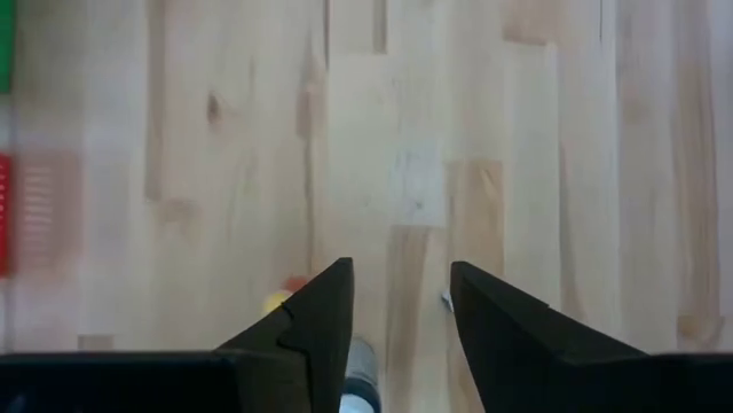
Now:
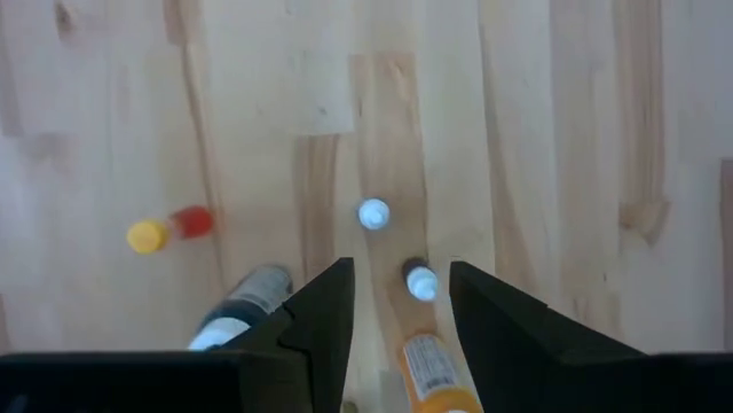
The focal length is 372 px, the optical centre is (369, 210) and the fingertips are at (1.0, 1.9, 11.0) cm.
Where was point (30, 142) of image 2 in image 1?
[164, 206]
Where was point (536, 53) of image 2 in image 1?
[607, 174]
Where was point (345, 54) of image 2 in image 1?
[443, 160]
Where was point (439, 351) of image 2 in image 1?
out of view
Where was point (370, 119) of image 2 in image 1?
[459, 217]
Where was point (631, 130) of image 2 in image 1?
[689, 248]
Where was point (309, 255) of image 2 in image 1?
[393, 333]
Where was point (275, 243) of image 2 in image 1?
[363, 318]
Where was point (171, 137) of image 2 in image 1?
[285, 215]
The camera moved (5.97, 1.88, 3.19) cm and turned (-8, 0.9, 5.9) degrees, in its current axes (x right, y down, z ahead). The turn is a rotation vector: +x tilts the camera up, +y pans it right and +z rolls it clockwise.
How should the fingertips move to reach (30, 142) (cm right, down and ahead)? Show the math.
Same point in image 1: (164, 206)
Lens distortion: small
Corrected for the turn = (164, 206) rotated by (8, -0.9, -5.9) degrees = (153, 175)
Parallax in x = 153 − 30 = 123 px
Pixels from centre = 153 − 369 = -216 px
Depth = (focal length × move right − pixels from centre × move ahead) / parallax = (372 × 5.97 − (-216) × 3.19) / 123 = (2220.84 − (-689.04)) / 123 = 2909.88 / 123 = 23.7 cm
Right of the camera ≈ -21.9 cm
Down from the camera ≈ -4.3 cm
From the fingertips = (right, down, depth) − fingertips = (-21.9, -4.3, 23.7) − (1.0, 1.9, 11.0) = (-22.9, -6.2, 12.7) cm
Is that point where the fingertips would close? no
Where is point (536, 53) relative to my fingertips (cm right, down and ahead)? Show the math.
Same point in image 1: (607, 174)
Lens distortion: small
Corrected for the turn = (607, 174) rotated by (8, -0.9, -5.9) degrees = (598, 96)
Parallax in x = 598 − 536 = 62 px
Pixels from centre = 598 − 369 = 229 px
Depth = (focal length × move right − pixels from centre × move ahead) / parallax = (372 × 5.97 − 229 × 3.19) / 62 = (2220.84 − 730.51) / 62 = 1490.33 / 62 = 24.0 cm
Right of the camera = (x − centre x) × depth / focal length = (536 − 369) × 24.0 / 372 = 10.8 cm
Down from the camera = (y − centre y) × depth / focal length = (53 − 210) × 24.0 / 372 = -10.1 cm
From the fingertips = (right, down, depth) − fingertips = (10.8, -10.1, 24.0) − (1.0, 1.9, 11.0) = (9.8, -12.0, 13.0) cm
Is that point where the fingertips would close? no
